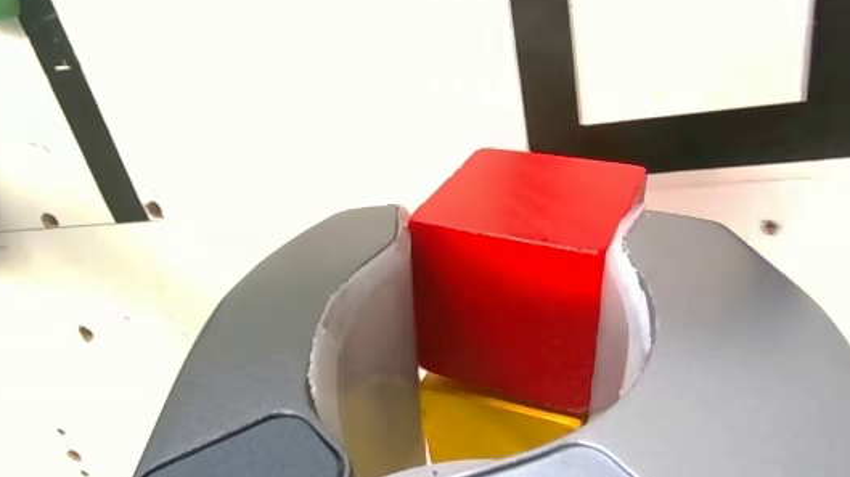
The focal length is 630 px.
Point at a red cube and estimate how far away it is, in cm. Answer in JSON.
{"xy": [535, 302], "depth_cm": 11.3}
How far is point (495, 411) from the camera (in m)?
0.13
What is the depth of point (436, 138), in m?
0.22
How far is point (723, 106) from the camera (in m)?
0.18
